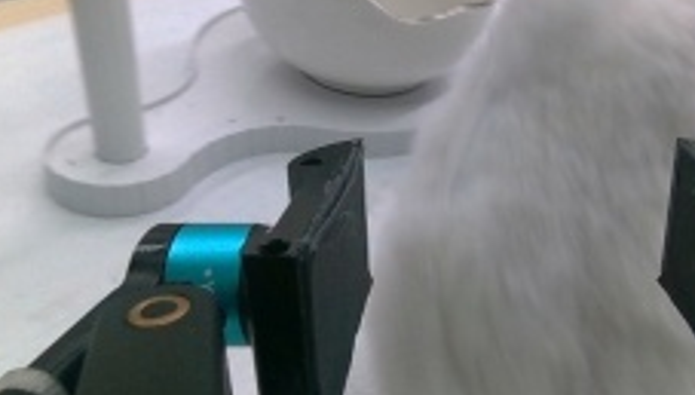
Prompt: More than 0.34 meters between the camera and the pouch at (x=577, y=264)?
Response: nope

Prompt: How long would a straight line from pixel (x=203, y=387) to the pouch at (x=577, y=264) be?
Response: about 0.101 meters

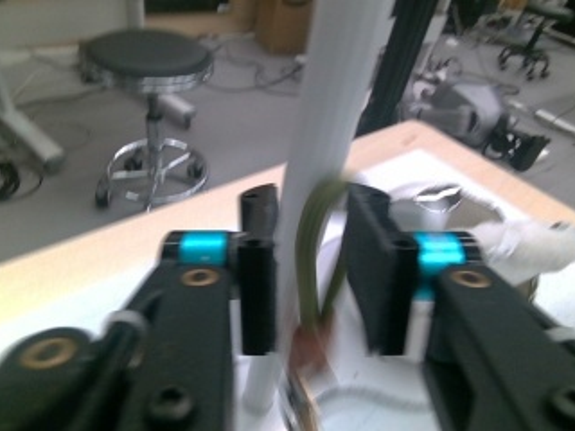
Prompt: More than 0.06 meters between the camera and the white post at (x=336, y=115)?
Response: yep

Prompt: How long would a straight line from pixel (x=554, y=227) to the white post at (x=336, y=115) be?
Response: about 0.175 meters

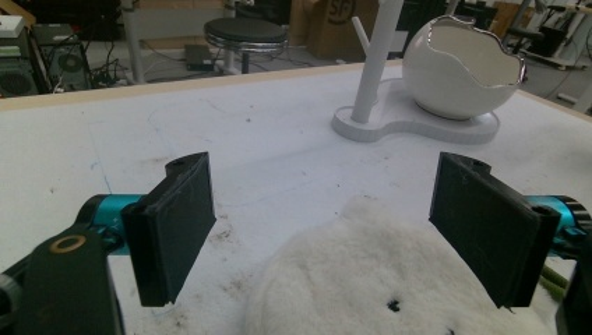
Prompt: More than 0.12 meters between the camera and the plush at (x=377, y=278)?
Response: yep

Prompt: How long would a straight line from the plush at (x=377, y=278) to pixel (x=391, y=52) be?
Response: about 2.469 meters

